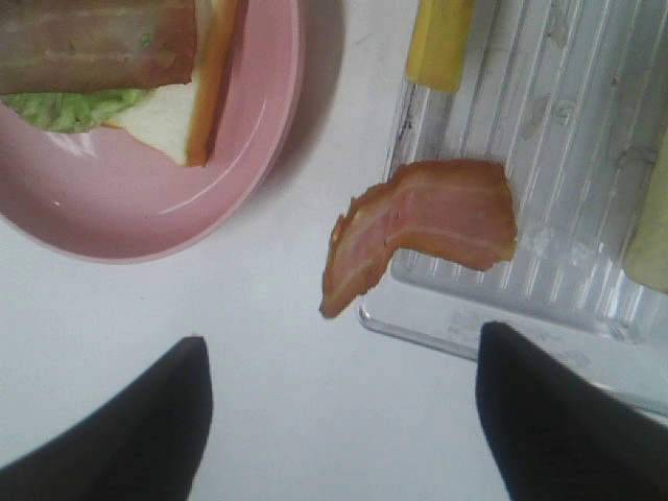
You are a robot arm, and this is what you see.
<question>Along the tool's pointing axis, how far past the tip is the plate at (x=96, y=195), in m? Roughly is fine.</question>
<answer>Roughly 0.18 meters.</answer>
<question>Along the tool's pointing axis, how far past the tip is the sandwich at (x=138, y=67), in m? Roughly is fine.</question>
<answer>Roughly 0.15 meters.</answer>
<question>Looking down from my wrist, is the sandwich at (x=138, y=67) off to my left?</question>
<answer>Yes.</answer>
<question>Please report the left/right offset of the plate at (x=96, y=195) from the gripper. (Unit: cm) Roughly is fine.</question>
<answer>13 centimeters to the left.</answer>
